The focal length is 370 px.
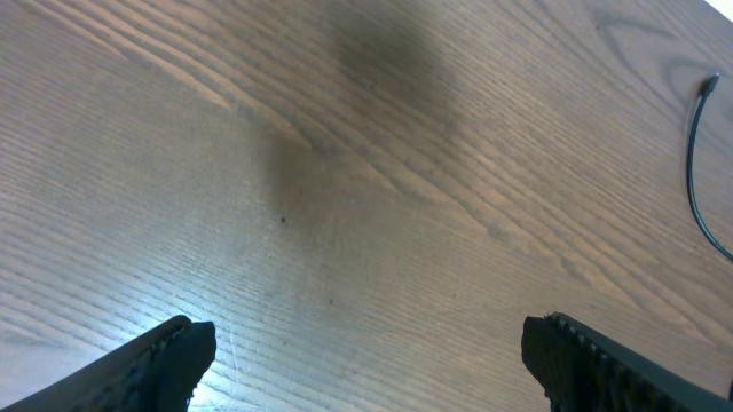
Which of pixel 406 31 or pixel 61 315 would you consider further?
pixel 406 31

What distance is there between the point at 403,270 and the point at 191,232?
0.155 meters

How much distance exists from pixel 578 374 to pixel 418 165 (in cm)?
23.3

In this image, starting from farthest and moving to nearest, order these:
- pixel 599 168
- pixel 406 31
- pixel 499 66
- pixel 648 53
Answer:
pixel 648 53
pixel 599 168
pixel 499 66
pixel 406 31

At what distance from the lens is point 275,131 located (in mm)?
270

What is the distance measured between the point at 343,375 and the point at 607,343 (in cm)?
22.8

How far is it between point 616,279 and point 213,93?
0.384 m

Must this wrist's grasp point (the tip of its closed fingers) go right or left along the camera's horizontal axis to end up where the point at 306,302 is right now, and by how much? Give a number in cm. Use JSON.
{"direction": "left", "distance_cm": 4.4}

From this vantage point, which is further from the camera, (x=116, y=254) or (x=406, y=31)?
(x=406, y=31)

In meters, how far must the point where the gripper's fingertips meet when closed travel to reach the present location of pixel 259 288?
0.183

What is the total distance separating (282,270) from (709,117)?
1.544 feet

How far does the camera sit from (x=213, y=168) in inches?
10.09

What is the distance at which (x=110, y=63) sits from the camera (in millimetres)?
243

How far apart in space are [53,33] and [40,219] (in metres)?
0.118

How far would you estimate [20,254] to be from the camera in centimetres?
22.3

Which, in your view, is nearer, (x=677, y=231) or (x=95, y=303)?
(x=95, y=303)

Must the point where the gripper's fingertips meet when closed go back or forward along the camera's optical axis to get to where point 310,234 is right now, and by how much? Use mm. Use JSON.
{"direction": "forward", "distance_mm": 177}

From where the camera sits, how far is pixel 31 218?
22.5 centimetres

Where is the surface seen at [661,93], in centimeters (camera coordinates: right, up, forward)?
(30.2, 11.7, 38.1)

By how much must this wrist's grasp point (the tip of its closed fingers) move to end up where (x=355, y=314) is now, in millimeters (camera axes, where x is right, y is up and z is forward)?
(-9, -46, 182)

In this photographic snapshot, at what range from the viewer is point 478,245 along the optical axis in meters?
0.309

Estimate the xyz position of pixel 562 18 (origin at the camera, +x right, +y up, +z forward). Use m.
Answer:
(0.185, 0.179, 0.352)

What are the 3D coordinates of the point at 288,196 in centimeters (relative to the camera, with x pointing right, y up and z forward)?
(-5.9, 0.7, 26.9)

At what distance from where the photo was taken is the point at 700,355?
0.370 meters

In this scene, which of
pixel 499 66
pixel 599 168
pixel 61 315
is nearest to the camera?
pixel 61 315

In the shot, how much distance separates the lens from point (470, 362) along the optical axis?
0.986 ft

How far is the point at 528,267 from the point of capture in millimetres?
322
